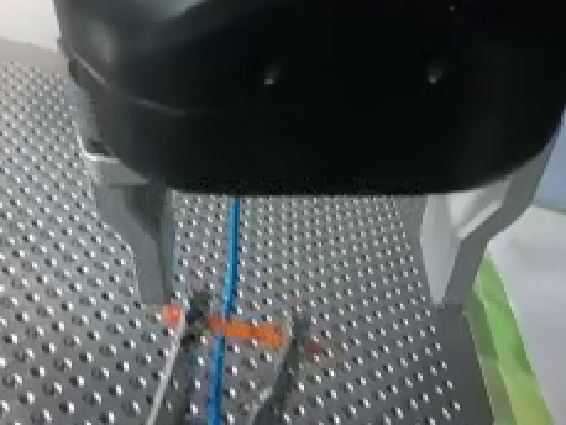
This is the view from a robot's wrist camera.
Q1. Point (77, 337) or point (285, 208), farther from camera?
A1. point (285, 208)

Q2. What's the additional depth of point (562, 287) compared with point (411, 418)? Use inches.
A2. 9.4

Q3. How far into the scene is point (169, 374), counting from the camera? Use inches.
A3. 7.0

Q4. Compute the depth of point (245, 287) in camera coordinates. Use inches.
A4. 19.8

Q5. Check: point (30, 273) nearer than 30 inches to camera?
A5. yes

